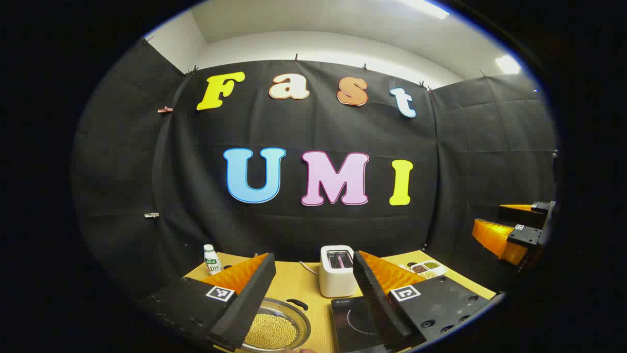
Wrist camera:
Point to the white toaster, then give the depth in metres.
337,270, 0.408 m
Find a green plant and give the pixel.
I can't spot any green plant.
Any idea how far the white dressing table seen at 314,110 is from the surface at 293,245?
This image doesn't seem to have a white dressing table in it.
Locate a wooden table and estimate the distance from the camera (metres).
299,285, 0.501 m
